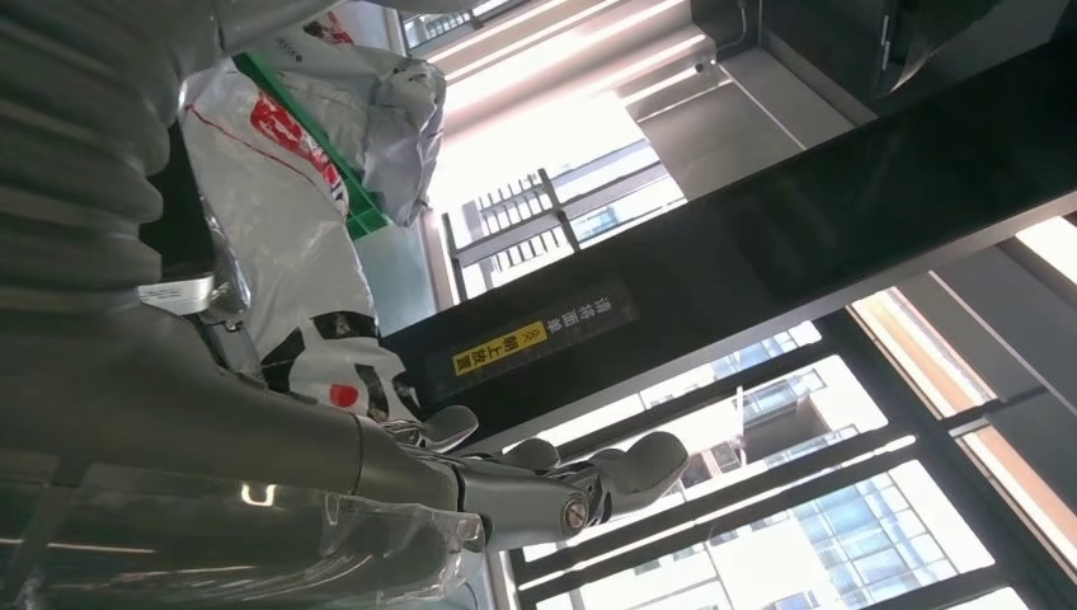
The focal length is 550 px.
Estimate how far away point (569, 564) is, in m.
3.03
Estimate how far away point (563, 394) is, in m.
0.47
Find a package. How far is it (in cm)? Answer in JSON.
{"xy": [368, 92], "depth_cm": 55.5}
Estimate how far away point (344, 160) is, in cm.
57.5
